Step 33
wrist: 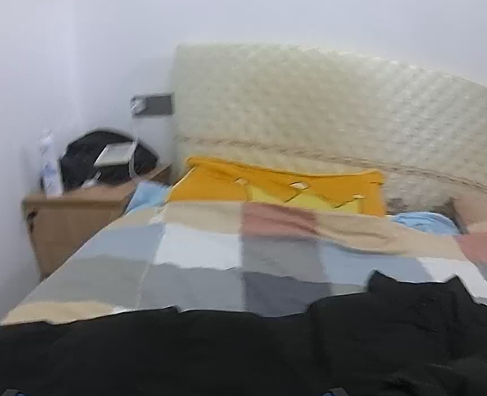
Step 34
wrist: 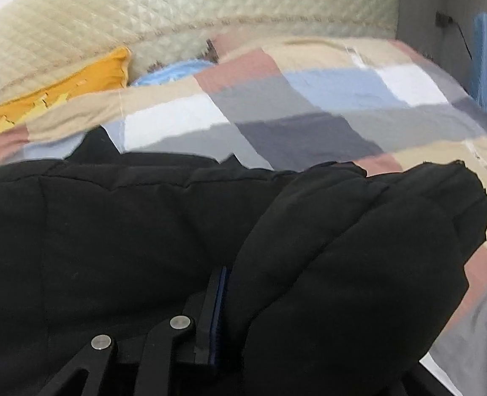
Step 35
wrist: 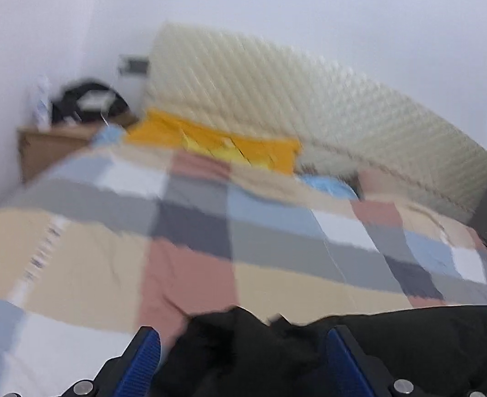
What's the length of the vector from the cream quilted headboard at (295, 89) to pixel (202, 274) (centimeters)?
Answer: Straight line: 89.4 cm.
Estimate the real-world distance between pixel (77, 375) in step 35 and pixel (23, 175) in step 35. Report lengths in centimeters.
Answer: Around 111.8 cm, point to point.
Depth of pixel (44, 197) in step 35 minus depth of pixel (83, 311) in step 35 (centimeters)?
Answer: It's 21.7 cm farther away.
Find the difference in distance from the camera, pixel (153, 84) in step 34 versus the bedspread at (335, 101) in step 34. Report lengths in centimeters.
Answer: Approximately 14.1 cm.
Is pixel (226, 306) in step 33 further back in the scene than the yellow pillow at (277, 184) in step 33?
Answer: no
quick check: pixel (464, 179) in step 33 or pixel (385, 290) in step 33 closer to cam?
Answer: Pixel (385, 290) in step 33.
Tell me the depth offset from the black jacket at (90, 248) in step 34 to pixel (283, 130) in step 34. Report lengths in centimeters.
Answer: Around 31.3 cm deeper.
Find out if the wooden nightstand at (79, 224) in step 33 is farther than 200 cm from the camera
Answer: no
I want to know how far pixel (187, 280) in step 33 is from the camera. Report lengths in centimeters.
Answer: Somewhere near 62.6 cm.
